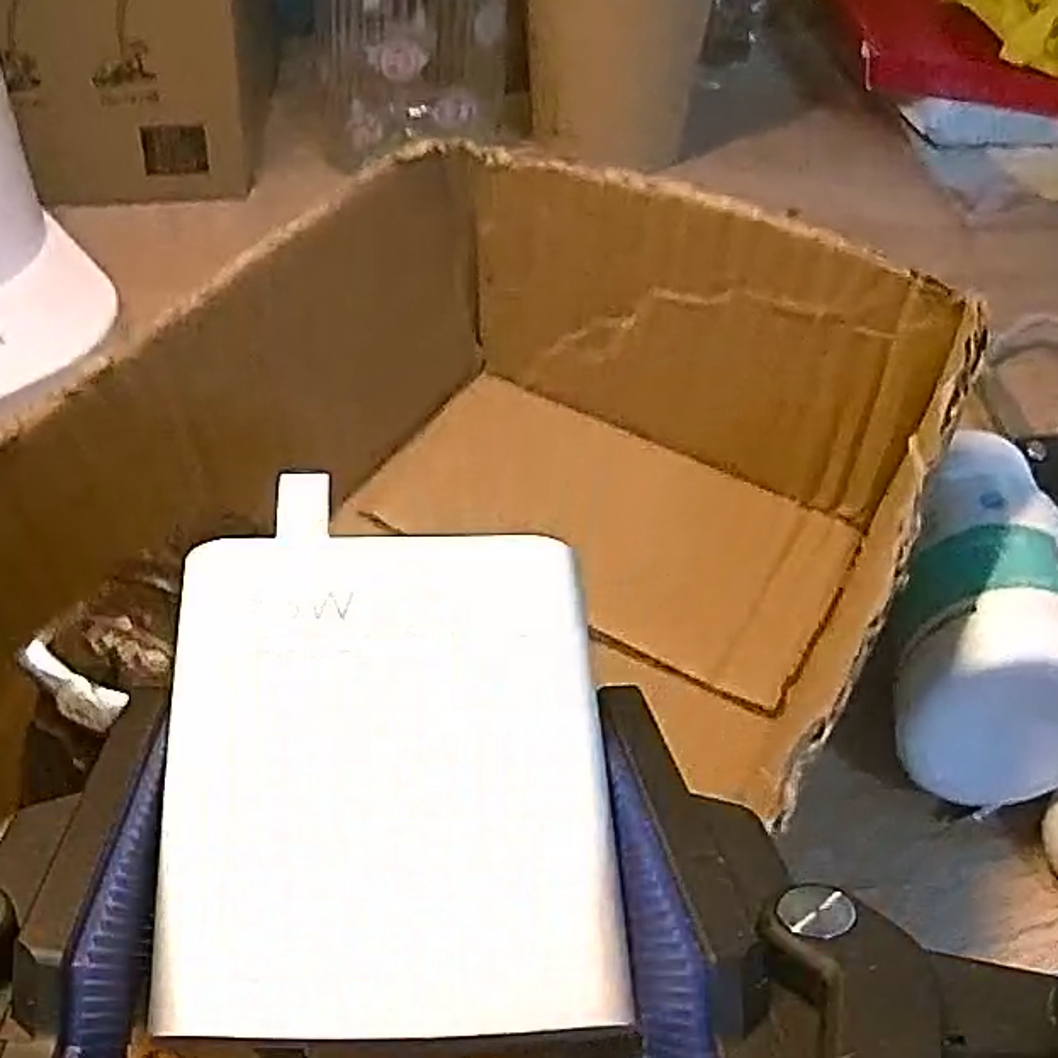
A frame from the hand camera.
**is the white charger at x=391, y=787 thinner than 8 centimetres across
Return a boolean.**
true

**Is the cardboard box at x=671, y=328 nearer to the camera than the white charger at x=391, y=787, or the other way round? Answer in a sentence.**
Comparing how far the white charger at x=391, y=787 and the cardboard box at x=671, y=328 are from the camera, the nearer is the white charger.

